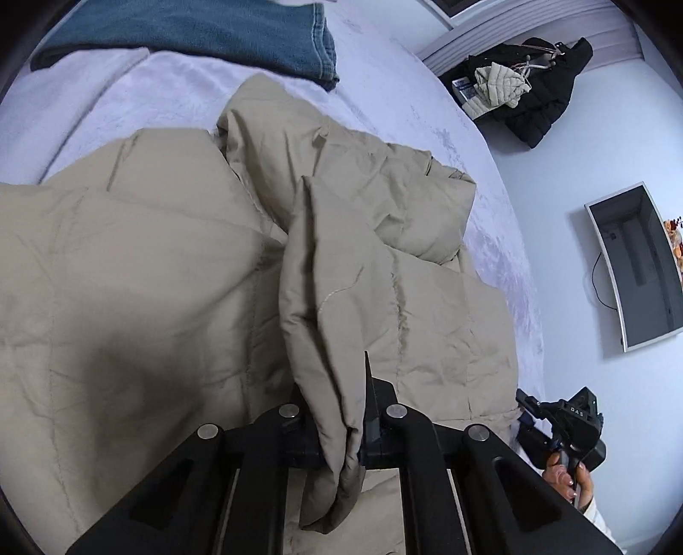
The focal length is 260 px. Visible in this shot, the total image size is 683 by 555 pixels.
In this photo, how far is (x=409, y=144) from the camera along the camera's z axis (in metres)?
0.37

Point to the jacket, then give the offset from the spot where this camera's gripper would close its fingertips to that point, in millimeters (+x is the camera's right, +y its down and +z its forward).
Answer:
[149,265], offset (-81, -45, -43)

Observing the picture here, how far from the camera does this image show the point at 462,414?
0.620 feet

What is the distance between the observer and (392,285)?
6.46 inches

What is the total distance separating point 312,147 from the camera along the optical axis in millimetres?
137

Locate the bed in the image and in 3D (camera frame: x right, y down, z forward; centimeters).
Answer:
(384, 89), at (8.1, -39.7, 40.1)

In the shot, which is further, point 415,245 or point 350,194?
point 415,245

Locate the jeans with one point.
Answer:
[213,30]

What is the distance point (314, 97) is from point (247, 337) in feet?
0.92

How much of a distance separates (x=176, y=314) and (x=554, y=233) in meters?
1.57

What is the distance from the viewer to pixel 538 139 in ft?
3.50

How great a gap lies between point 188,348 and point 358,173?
13.8cm

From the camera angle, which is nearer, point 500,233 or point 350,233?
point 350,233

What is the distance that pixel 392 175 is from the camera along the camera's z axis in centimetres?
18.0

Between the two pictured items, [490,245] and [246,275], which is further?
[490,245]

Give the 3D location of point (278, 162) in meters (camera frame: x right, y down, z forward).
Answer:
(-0.036, -0.071, 0.130)

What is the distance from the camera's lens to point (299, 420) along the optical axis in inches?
3.02

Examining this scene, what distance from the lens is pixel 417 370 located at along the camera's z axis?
16.3 cm

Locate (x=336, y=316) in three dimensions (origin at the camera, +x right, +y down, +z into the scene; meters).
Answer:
(-0.002, 0.009, 0.087)
